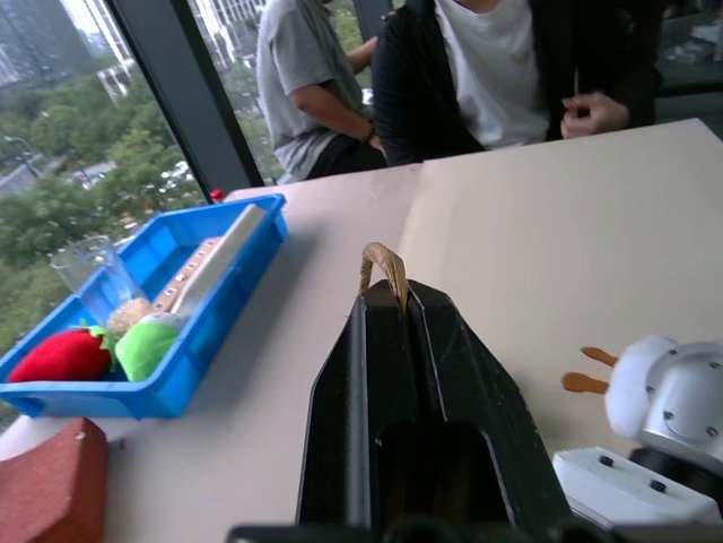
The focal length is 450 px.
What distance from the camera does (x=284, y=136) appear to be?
131.8 cm

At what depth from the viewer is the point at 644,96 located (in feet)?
2.607

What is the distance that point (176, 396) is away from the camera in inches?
16.54

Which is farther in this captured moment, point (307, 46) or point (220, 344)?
point (307, 46)

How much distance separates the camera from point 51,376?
1.468ft

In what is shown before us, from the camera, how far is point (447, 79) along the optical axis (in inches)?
33.75

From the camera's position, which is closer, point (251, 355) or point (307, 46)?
point (251, 355)

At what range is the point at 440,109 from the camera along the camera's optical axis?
0.877 m

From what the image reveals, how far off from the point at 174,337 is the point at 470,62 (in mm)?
721

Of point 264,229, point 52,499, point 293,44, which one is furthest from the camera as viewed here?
point 293,44

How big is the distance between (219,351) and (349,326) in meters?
0.435

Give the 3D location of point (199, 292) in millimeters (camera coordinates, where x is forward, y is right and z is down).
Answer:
(488, -173, 15)

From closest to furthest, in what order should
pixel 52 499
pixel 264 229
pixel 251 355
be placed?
pixel 52 499 < pixel 251 355 < pixel 264 229

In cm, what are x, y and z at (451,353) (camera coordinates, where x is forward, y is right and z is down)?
(6.8, 1.4, 1.1)

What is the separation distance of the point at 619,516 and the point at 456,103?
822mm

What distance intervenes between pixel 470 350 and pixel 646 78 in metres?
0.970

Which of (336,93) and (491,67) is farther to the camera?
(336,93)

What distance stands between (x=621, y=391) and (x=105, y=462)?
0.411m

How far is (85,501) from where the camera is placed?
345 mm

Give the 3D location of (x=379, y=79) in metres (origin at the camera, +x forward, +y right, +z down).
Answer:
(0.886, 0.039, -0.394)

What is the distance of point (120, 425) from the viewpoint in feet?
1.426

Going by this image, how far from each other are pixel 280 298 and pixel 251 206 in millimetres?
141

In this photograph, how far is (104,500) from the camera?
1.206ft
